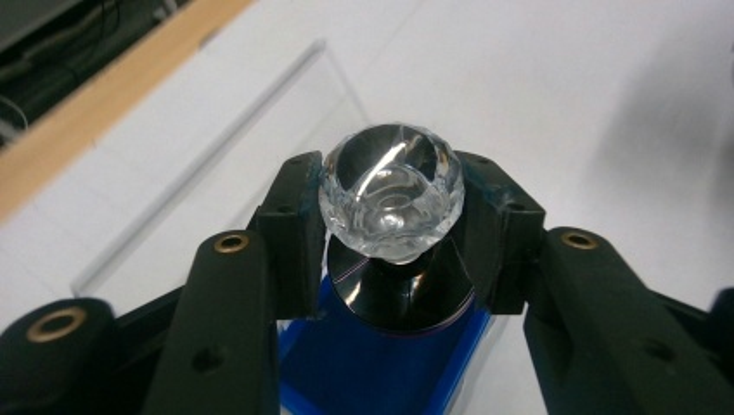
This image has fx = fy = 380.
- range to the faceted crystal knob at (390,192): 93 mm
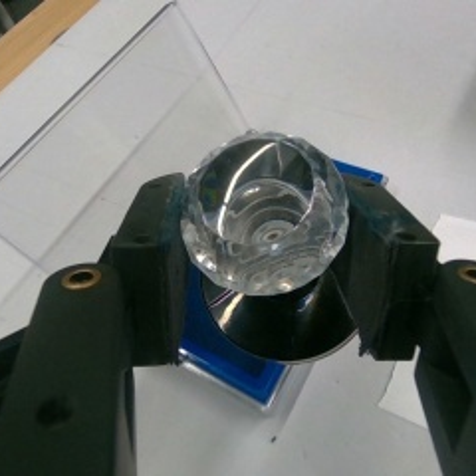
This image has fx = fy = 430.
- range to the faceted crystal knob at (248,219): 97 mm
